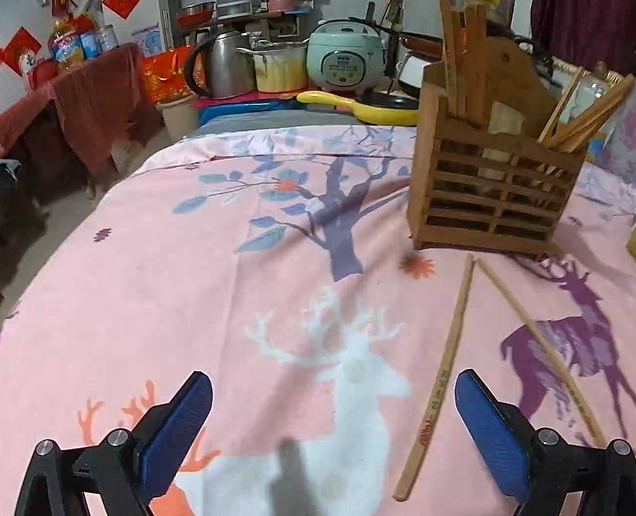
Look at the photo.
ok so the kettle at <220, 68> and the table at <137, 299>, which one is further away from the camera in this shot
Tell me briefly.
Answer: I think the kettle.
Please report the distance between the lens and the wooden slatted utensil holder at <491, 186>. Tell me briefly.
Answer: Around 0.211 m.
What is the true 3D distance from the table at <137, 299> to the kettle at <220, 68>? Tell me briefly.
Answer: Looks like 0.805 m.
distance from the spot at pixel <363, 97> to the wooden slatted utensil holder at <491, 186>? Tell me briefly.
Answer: That's roughly 0.491 m.
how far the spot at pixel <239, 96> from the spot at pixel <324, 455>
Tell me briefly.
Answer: About 0.928 m, straight-line.
